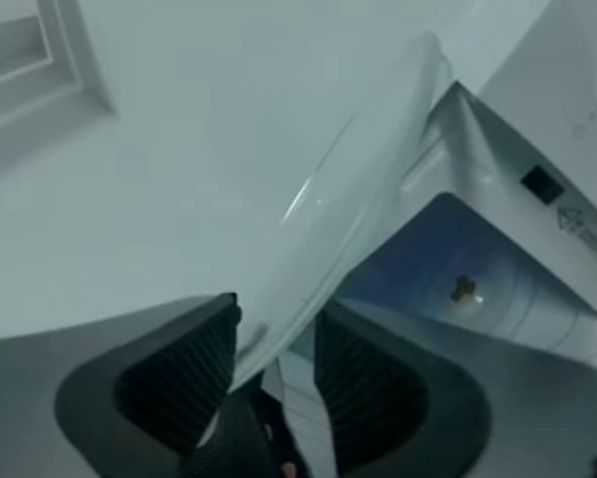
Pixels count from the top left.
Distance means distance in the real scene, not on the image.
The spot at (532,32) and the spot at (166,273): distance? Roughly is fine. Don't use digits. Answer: six hundred forty-four millimetres
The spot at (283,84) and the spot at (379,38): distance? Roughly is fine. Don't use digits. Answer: one hundred eighty-one millimetres
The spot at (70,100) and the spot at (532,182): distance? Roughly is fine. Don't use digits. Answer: nine hundred eighty-eight millimetres
